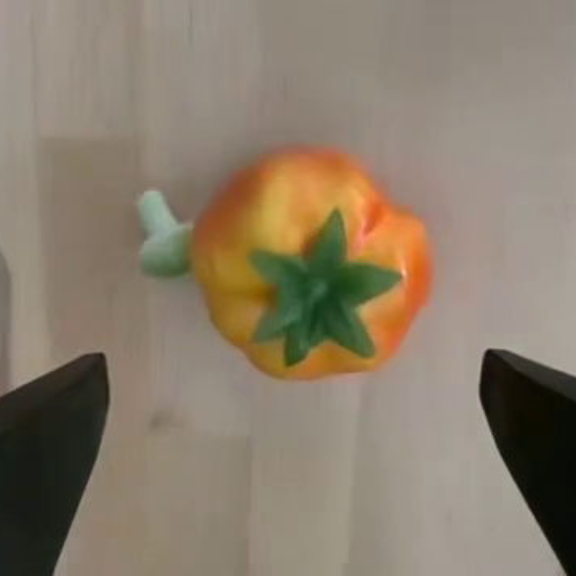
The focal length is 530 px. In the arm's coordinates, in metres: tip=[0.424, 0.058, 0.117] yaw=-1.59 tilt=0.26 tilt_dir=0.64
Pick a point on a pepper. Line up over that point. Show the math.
Pepper: at (308, 253)
Going straight down, the gripper lands at: (308, 324)
Offset right in the image ≈ -0.001 m
Offset up in the image ≈ 0.022 m
Image right, in the arm's axes = (cos(yaw), sin(yaw)) = (cos(-1.59), sin(-1.59)) = (-0.019, -1.000)
Image up, in the arm's axes = (-sin(yaw), cos(yaw)) = (1.000, -0.019)
Move = offset right * image right + offset up * image up = -0.001 * (-0.019, -1.000) + 0.022 * (1.000, -0.019) = (0.022, 0.001) m
New position = tip + move = (0.424, 0.058) + (0.022, 0.001) = (0.446, 0.059) m
Length of the move = sqrt(0.022^2 + 0.001^2) = 0.022 m
Lined up already (within 0.02 m)? 0.022 >= 0.02, so no
